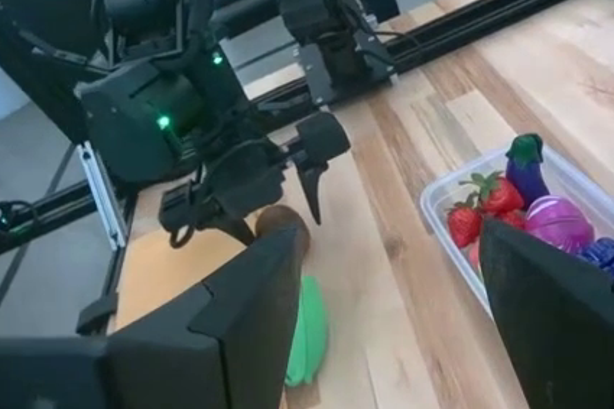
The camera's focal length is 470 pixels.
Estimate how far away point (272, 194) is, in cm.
37.7
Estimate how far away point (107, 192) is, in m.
0.631
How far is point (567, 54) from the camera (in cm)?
57.4
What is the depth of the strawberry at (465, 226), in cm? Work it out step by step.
Real span: about 3.4 cm
Endpoints: (458, 203), (470, 241)
Apparent span = sqrt((470 - 458)^2 + (241 - 203)^2) = 40 px
Depth = focal length * real span / apparent span = 470 * 3.4 / 40 = 40.0 cm
